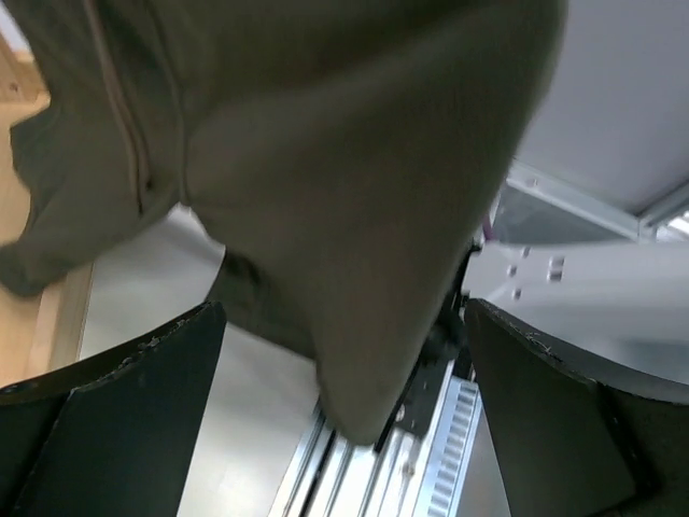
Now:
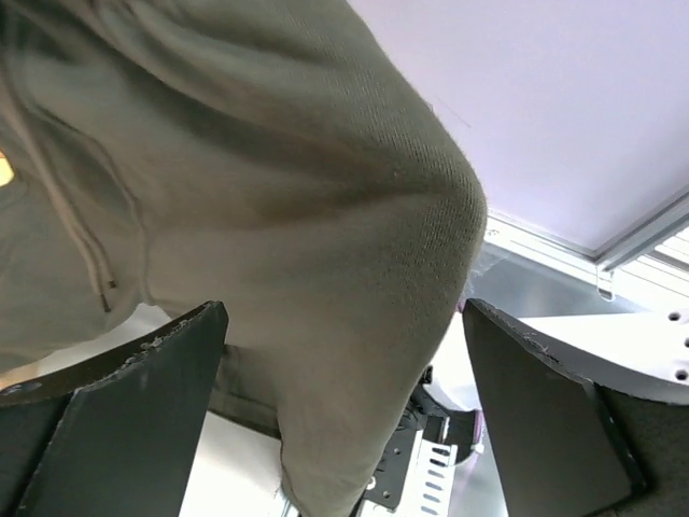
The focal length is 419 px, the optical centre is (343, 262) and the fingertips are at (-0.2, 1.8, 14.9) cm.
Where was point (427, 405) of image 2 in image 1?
[462, 335]
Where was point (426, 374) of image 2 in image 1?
[458, 301]
